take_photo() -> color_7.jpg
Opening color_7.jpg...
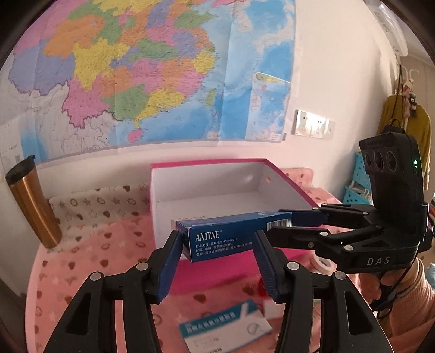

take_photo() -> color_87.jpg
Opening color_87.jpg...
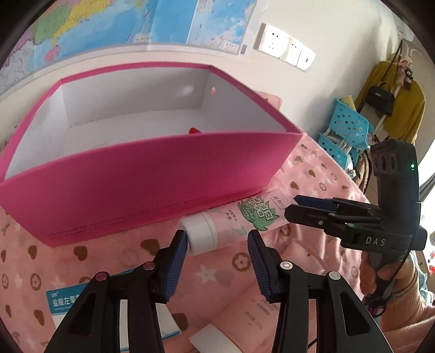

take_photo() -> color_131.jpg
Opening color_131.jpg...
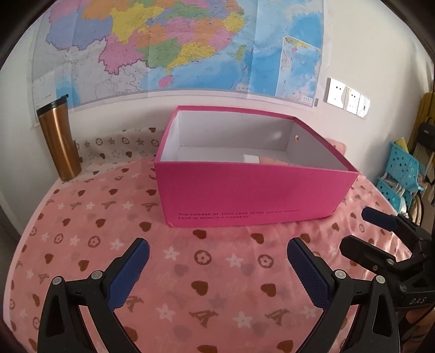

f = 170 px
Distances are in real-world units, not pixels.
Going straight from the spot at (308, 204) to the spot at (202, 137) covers 28 centimetres.
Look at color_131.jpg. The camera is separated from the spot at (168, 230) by 22 centimetres.
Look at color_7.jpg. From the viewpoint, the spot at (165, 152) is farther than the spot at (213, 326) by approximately 20 centimetres.
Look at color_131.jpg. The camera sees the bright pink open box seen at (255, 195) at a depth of 20 centimetres.
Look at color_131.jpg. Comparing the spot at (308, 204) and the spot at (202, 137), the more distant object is the spot at (202, 137).
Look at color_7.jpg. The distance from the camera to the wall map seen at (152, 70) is 26 centimetres.
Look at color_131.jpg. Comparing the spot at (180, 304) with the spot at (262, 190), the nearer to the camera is the spot at (180, 304).
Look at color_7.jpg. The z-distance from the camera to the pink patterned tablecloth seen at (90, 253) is 24 centimetres.
